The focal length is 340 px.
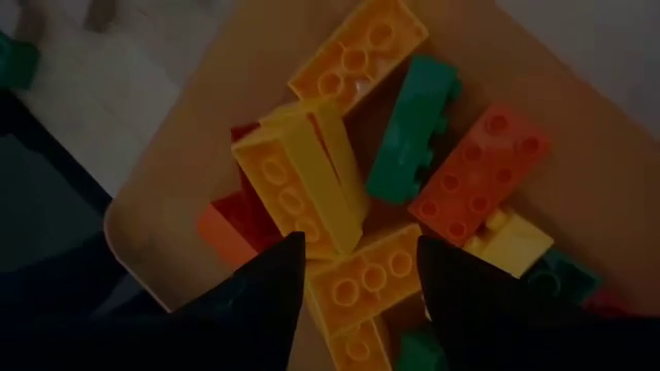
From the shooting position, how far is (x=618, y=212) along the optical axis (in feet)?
0.520

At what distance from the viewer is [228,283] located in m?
0.070

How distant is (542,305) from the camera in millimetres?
61

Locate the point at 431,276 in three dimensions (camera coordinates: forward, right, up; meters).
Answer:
(0.093, 0.027, -0.025)

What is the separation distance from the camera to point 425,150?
0.149 meters

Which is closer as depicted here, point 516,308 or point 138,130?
point 516,308

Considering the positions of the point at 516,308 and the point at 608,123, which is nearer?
the point at 516,308

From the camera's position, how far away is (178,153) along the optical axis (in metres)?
0.225

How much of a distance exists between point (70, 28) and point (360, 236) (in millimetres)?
248

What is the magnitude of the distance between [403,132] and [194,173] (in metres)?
0.146

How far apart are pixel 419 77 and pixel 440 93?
1.1 centimetres

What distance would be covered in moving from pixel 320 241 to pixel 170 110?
0.471 ft

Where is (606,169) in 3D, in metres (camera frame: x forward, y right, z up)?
(0.157, 0.129, 0.008)

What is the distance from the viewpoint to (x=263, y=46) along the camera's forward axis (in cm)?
19.5

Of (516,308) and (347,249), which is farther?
(347,249)

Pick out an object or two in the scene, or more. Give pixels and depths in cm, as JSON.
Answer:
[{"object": "yellow block", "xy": [304, 186], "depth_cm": 14.0}, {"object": "orange block", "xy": [363, 280], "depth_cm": 15.9}]

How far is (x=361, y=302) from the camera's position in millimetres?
160

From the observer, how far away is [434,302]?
92 mm
